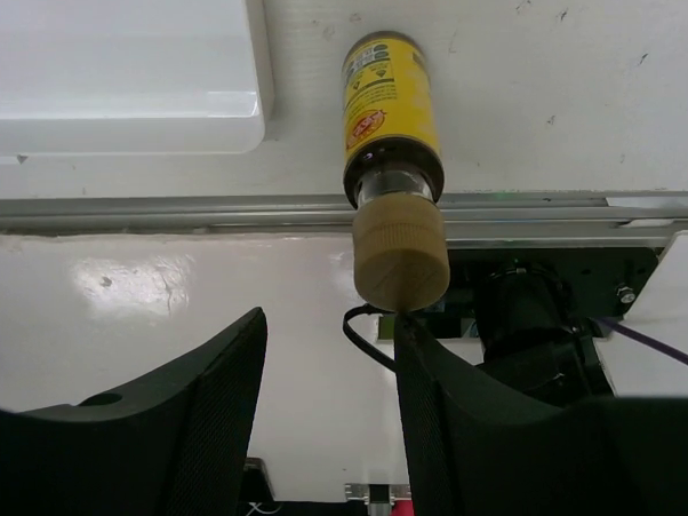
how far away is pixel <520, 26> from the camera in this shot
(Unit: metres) 0.220
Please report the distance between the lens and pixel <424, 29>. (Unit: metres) 0.222
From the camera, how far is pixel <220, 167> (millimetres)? 283
